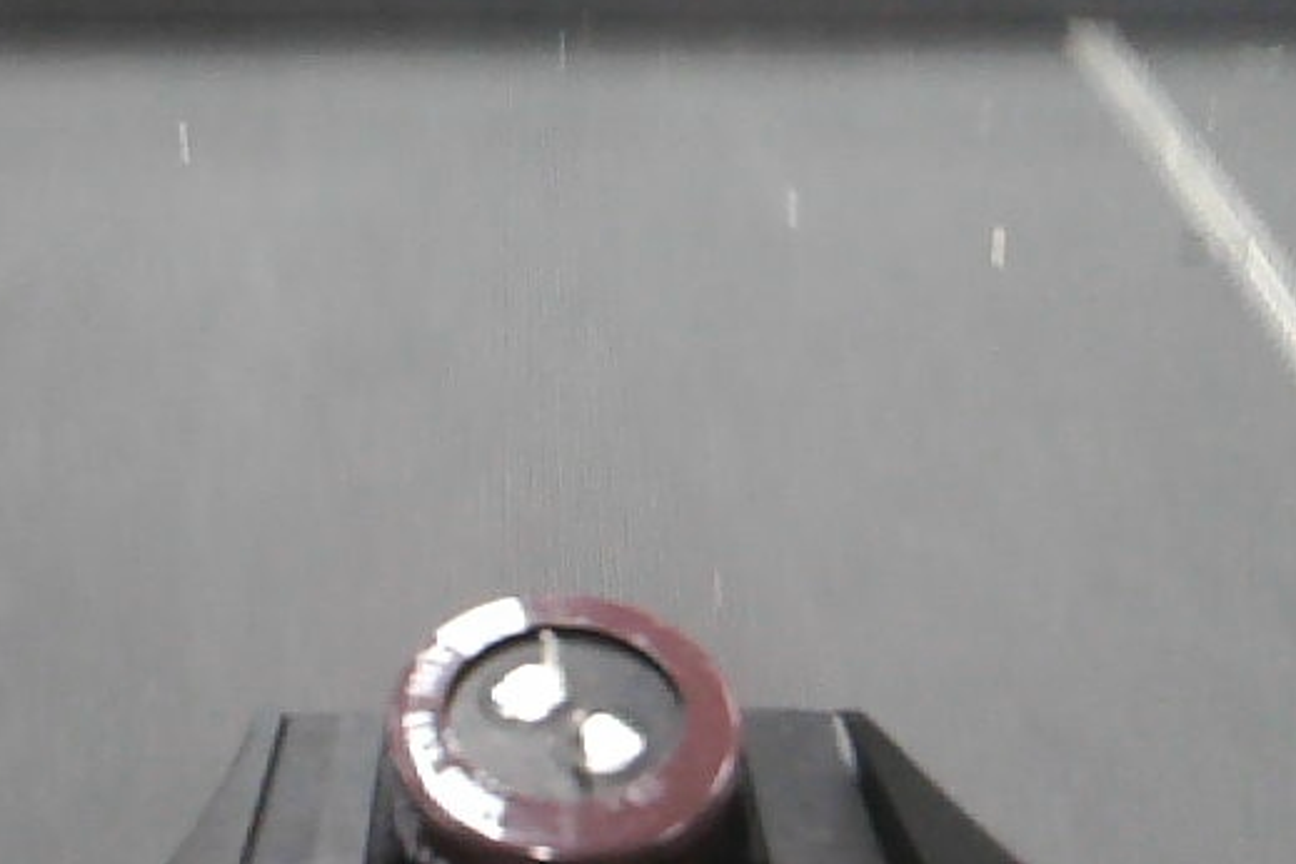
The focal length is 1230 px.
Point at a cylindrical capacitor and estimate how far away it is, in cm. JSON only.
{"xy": [563, 730], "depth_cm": 10.2}
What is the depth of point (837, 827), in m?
0.095
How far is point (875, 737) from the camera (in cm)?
11.0
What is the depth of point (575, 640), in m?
0.110
